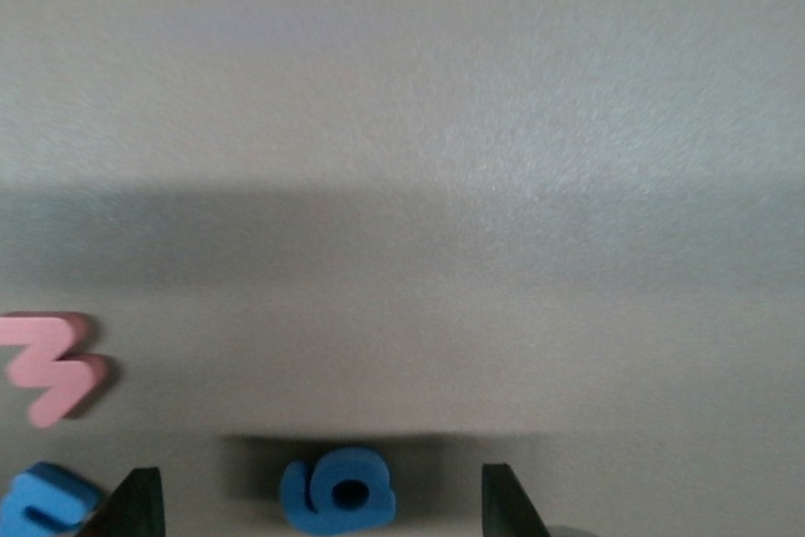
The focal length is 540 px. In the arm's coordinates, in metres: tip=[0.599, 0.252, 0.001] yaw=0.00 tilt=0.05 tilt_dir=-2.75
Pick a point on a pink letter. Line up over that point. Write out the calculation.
Pink letter: at (45, 365)
Where the gripper would land: (323, 473)
Error right in the picture ≈ -0.081 m
Error up in the picture ≈ 0.035 m
Picture right, in the arm's axes = (cos(yaw), sin(yaw)) = (cos(0.00), sin(0.00)) = (1.000, 0.000)
Picture up, in the arm's axes = (-sin(yaw), cos(yaw)) = (0.000, 1.000)
Move = error right × picture right + error up × picture up = -0.081 × (1.000, 0.000) + 0.035 × (0.000, 1.000) = (-0.081, 0.035) m
New position = tip + move = (0.599, 0.252) + (-0.081, 0.035) = (0.518, 0.287) m
Distance to move = √((-0.081)² + 0.035²) = 0.088 m
Lined up already (within 0.02 m)? 0.088 ≥ 0.02, so no
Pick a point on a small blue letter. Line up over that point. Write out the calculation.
Small blue letter: at (337, 488)
Where the gripper would land: (323, 473)
Error right in the picture ≈ 0.004 m
Error up in the picture ≈ -0.006 m
Picture right, in the arm's axes = (cos(yaw), sin(yaw)) = (cos(0.00), sin(0.00)) = (1.000, 0.000)
Picture up, in the arm's axes = (-sin(yaw), cos(yaw)) = (0.000, 1.000)
Move = error right × picture right + error up × picture up = 0.004 × (1.000, 0.000) + (-0.006) × (0.000, 1.000) = (0.004, -0.006) m
New position = tip + move = (0.599, 0.252) + (0.004, -0.006) = (0.603, 0.246) m
Distance to move = √(0.004² + (-0.006)²) = 0.007 m
Lined up already (within 0.02 m)? 0.007 < 0.02, so yes
